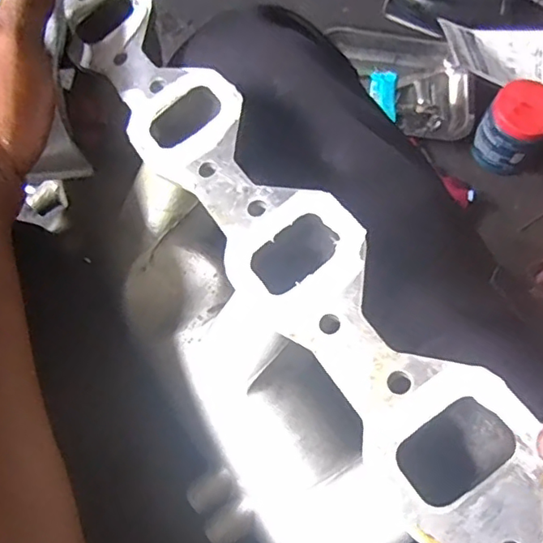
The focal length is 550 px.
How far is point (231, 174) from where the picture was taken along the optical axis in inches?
10.91

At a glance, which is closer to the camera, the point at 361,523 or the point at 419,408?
the point at 419,408

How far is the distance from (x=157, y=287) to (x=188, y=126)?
93mm

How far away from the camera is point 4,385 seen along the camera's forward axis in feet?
0.782

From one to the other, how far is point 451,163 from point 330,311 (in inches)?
27.35

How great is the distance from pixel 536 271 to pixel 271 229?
65.8 cm

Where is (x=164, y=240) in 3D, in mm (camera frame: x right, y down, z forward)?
(-62, -18, 328)

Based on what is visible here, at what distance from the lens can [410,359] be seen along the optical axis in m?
0.215

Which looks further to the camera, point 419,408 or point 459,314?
point 459,314

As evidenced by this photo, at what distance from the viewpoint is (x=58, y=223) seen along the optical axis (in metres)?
0.376

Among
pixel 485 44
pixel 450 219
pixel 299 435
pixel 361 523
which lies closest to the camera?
pixel 361 523

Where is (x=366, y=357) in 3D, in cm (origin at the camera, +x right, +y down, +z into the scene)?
(3.8, 3.5, 22.0)

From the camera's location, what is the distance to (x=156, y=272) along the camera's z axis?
1.075ft

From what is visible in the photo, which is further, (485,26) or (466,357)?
(485,26)

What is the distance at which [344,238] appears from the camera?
0.244 meters

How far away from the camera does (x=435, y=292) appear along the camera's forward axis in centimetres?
32.4

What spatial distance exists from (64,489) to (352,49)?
85.5cm

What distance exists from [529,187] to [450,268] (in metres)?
0.604

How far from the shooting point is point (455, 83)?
91.9 centimetres

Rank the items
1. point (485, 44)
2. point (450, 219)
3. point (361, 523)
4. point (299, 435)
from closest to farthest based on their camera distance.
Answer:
point (361, 523), point (299, 435), point (450, 219), point (485, 44)

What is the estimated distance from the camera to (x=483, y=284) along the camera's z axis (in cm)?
33.2

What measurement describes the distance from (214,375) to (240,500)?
64 mm

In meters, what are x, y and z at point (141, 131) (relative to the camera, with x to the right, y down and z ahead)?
(-0.070, -0.075, 0.306)
